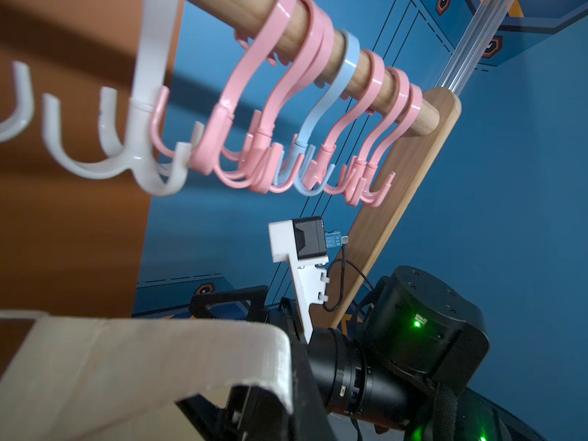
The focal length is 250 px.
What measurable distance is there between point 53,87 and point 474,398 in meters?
0.487

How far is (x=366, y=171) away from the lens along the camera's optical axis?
25.9 centimetres

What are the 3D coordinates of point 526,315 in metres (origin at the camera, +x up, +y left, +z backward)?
(-0.178, -0.467, -0.504)

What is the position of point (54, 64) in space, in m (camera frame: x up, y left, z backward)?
(0.149, 0.245, -0.247)

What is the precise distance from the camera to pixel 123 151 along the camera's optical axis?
13.8 centimetres

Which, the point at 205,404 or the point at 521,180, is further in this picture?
the point at 521,180

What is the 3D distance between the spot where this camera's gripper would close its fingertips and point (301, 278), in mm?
107

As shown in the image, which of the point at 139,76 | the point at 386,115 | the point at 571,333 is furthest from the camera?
the point at 571,333

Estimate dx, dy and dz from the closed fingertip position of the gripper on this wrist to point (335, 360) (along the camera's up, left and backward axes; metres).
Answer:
(-0.057, -0.034, -0.105)

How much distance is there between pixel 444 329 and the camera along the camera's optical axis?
16.4 centimetres

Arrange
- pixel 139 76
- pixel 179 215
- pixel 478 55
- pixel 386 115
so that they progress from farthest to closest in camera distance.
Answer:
pixel 478 55 > pixel 179 215 > pixel 386 115 > pixel 139 76

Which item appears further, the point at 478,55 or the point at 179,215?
the point at 478,55

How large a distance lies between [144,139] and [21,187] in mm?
274

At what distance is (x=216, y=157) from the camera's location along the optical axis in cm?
14.2

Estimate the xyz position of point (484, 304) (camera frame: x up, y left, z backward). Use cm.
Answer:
(-17.5, -42.3, -55.5)

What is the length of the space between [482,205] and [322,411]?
65.5cm

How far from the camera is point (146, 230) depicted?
397 millimetres

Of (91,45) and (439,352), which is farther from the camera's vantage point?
(91,45)

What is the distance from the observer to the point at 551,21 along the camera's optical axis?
486 mm

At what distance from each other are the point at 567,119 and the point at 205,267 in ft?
2.459

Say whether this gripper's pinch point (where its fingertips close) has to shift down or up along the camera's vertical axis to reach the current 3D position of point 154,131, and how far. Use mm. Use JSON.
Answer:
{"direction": "up", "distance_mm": 95}

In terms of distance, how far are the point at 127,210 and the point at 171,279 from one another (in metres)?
0.167

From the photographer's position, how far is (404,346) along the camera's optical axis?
0.176m

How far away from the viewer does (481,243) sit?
0.562m

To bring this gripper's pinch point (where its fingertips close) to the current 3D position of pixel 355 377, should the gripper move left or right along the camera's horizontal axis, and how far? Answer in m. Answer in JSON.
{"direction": "right", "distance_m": 0.049}

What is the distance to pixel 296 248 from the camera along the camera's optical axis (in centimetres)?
20.0

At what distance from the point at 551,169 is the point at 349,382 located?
1.892ft
